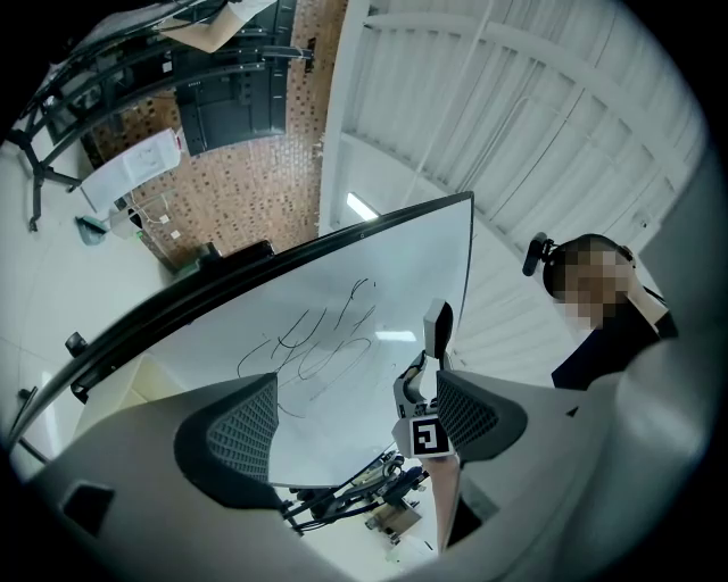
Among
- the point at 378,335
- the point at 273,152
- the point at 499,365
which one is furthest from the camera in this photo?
the point at 499,365

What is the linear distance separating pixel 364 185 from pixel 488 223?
5.461 ft

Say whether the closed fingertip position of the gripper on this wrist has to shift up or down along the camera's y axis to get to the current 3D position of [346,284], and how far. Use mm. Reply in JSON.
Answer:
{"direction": "up", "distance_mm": 56}

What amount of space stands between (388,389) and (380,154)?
7.164 ft

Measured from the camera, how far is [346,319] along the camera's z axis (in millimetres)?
254

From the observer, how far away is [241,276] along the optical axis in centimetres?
14.3

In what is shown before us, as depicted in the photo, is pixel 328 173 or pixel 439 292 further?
pixel 328 173

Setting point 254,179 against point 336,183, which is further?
point 336,183

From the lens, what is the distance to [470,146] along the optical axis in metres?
1.117

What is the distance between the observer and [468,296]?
75.39 inches

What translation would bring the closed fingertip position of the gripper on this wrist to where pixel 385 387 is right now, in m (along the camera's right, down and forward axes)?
(0.054, 0.218, 0.309)

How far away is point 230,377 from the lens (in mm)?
162

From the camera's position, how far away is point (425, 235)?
0.326m

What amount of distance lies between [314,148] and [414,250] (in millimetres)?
2469

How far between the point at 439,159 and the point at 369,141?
0.971 m

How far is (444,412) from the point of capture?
0.072 metres

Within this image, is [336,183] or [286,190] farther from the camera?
[336,183]

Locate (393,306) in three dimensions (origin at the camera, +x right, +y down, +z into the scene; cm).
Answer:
(5.9, 3.8, 32.2)

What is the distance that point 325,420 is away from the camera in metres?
0.303

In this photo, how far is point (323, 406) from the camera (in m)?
0.285

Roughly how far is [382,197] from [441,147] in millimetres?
949

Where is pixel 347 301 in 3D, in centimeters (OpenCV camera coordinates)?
(-2.1, 2.2, 24.5)

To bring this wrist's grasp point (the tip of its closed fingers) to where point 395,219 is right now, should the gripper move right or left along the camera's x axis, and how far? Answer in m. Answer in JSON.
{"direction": "right", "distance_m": 0.044}

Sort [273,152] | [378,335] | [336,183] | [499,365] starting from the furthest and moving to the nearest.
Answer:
[336,183]
[499,365]
[273,152]
[378,335]

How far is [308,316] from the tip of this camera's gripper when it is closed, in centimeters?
12.7

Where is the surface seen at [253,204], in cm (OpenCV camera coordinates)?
(-143.1, -108.9, 190.7)

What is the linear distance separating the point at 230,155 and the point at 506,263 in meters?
2.915
